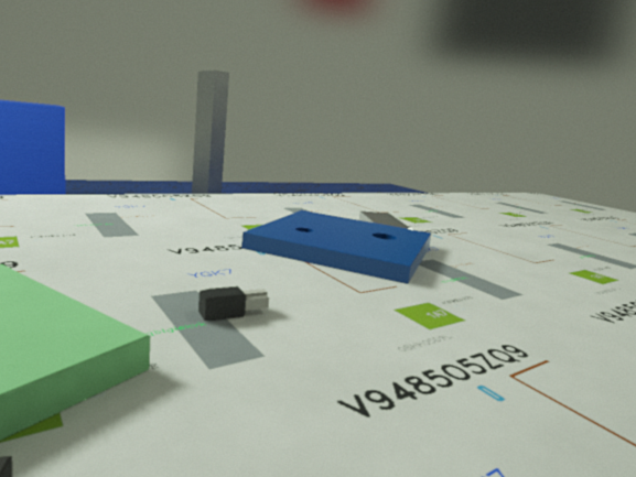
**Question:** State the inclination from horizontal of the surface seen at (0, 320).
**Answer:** 0°.

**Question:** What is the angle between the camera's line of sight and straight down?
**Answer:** 76°.

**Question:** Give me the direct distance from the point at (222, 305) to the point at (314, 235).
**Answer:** 0.164 meters.

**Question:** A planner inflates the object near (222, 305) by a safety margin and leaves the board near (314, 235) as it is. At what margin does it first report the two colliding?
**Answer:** 0.099 meters.

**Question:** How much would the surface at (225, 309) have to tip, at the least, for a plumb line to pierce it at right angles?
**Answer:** 90°.

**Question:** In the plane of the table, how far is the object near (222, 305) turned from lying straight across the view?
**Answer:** 28°.

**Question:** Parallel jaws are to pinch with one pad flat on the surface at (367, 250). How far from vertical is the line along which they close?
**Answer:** 0°.

